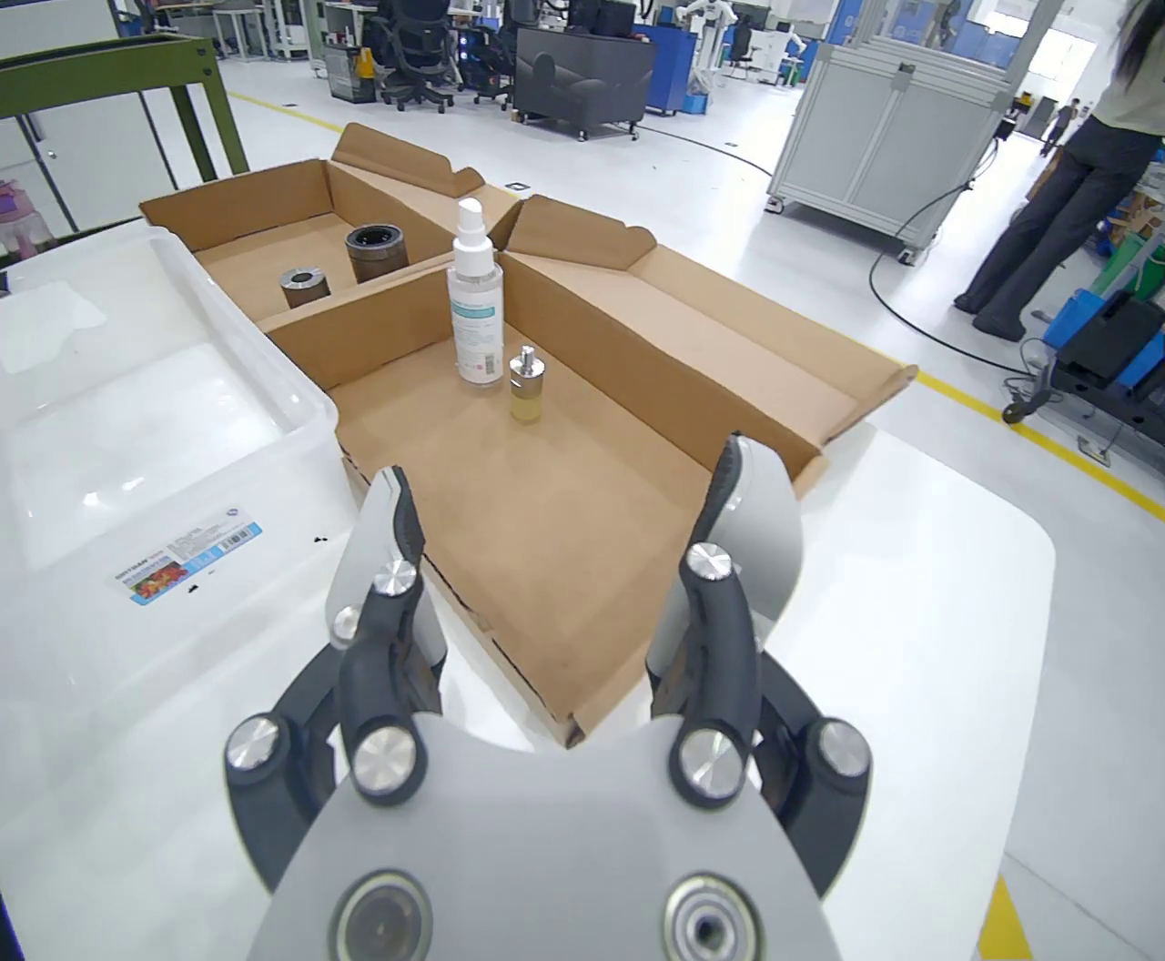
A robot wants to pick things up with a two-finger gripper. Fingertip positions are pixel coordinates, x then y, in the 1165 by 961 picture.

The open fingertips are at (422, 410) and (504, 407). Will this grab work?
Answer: No

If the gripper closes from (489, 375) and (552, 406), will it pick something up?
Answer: No

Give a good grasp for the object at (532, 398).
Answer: [[497, 385], [555, 387]]

